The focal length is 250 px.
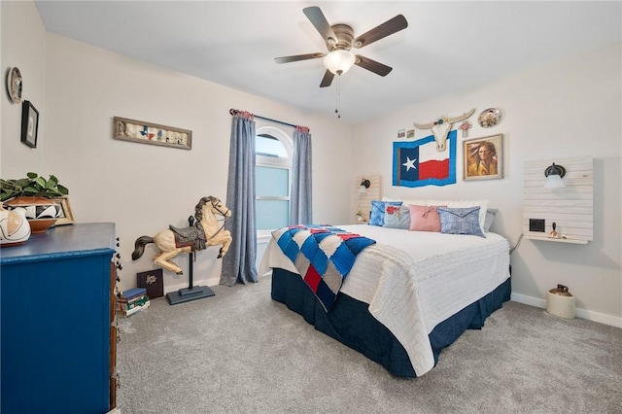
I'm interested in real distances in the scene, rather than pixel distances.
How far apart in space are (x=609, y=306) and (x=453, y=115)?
2518 millimetres

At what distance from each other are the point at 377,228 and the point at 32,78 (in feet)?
11.4

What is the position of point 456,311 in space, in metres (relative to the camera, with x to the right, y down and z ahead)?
(1.06, 0.76, 1.83)

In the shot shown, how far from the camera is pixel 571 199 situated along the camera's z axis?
7.91ft

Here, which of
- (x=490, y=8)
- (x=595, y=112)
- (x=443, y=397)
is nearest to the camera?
(x=443, y=397)

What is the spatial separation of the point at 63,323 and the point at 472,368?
2.10 metres

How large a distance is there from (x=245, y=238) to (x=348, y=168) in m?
2.40

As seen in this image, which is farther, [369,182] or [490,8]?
[369,182]

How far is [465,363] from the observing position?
1.67m

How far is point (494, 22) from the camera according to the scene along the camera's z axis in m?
2.05

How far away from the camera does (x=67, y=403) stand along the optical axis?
78 centimetres

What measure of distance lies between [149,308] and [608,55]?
495 cm

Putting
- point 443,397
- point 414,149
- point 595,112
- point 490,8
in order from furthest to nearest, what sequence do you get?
point 414,149 → point 595,112 → point 490,8 → point 443,397

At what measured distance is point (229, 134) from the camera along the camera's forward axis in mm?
3338

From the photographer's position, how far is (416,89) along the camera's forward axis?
328cm

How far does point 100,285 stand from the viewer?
2.68ft

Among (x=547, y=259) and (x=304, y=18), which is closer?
(x=304, y=18)

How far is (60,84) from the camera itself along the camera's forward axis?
2.35 metres

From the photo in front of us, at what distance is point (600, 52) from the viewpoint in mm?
2361

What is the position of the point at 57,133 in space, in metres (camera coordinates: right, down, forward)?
(-2.36, -0.68, 2.35)

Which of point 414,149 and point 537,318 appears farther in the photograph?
point 414,149

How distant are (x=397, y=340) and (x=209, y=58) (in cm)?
308

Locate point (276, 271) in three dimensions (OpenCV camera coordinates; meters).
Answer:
(-0.37, 0.70, 2.71)
